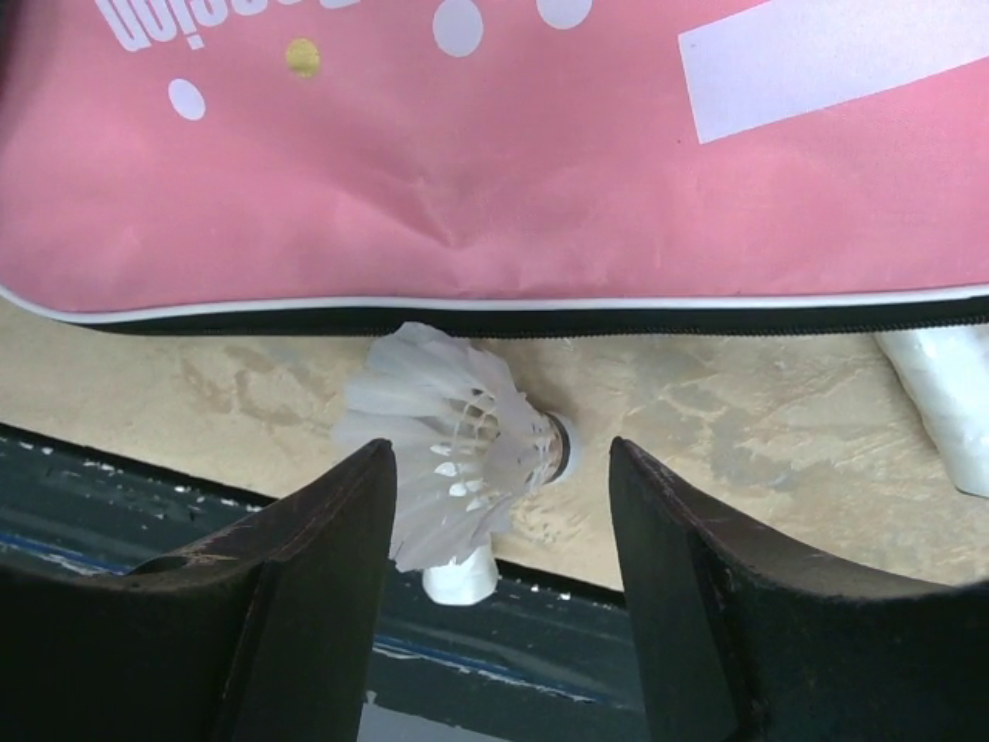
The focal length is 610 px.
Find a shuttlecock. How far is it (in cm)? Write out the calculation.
Position in the image: (475, 449)
Opposite edges: (347, 400), (511, 508)
Size in pixels = √((511 − 347)² + (508 − 400)²) = 196 px
Physical size ≈ 5.4 cm
Depth = focal length × physical size / size in pixels = 610 × 5.4 / 196 = 16.8 cm
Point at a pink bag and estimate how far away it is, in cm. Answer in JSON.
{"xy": [533, 166], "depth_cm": 14.8}
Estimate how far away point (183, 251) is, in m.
0.176
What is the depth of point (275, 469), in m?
0.253
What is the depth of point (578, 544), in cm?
25.8
